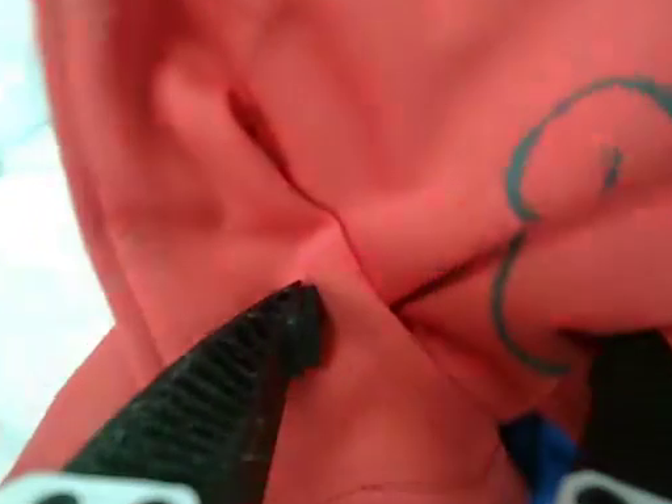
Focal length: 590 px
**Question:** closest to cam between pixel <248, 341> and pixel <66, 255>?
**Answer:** pixel <248, 341>

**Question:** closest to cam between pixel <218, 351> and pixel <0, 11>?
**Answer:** pixel <218, 351>

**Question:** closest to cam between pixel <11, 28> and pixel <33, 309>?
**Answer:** pixel <11, 28>

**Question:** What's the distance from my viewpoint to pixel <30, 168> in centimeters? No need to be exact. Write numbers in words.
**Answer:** seventeen centimetres

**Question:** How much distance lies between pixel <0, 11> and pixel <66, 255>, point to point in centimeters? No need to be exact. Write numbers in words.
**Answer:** seven centimetres

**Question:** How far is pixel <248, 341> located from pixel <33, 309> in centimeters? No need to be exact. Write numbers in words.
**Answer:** ten centimetres

